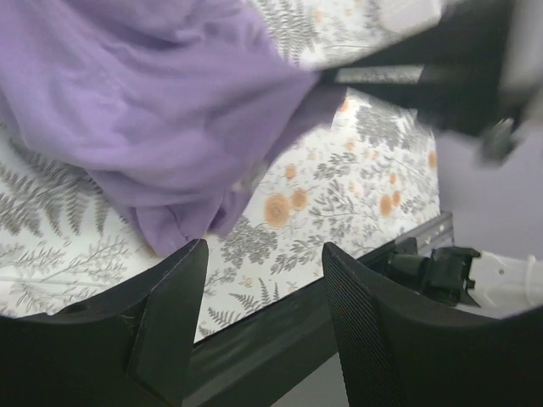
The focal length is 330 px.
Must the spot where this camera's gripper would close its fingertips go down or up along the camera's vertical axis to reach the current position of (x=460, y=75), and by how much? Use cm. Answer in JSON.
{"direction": "up", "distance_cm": 8.1}

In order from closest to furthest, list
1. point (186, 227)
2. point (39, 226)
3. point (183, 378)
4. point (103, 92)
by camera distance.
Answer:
point (183, 378) < point (103, 92) < point (39, 226) < point (186, 227)

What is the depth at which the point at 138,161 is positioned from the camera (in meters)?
0.225

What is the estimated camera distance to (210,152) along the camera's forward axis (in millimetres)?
243

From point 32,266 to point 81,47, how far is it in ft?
0.527

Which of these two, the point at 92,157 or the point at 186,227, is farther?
the point at 186,227

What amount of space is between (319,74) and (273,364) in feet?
1.118

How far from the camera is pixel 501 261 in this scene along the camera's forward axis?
0.446 m

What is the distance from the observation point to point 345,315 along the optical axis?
10.1 centimetres

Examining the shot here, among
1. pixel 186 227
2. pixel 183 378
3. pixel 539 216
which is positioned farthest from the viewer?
pixel 539 216

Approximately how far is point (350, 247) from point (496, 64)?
390 mm

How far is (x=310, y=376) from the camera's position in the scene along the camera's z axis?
0.456 m

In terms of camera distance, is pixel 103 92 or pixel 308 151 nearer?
pixel 103 92

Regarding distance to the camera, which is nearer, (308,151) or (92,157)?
(92,157)

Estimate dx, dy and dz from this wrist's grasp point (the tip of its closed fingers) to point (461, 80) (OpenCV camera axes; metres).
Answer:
(0.096, -0.079, 0.009)

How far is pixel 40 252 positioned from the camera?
248 millimetres

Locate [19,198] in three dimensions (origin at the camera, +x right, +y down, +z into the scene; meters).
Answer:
(-0.178, -0.006, 0.238)

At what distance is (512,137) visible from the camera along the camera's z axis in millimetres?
165

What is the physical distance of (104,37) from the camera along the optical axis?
0.734 feet

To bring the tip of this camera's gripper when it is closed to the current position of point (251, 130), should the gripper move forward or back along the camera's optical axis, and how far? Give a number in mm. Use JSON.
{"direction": "forward", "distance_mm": 88}

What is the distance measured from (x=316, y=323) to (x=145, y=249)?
0.271 m

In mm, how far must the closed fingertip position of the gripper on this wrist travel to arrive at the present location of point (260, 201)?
242

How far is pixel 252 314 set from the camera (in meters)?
0.385

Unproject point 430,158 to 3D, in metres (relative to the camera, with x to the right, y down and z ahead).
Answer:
(0.350, -0.101, 0.698)

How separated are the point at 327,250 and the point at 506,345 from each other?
92 mm

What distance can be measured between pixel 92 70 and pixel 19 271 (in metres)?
0.153

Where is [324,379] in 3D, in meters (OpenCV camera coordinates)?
(0.086, 0.249, 0.475)
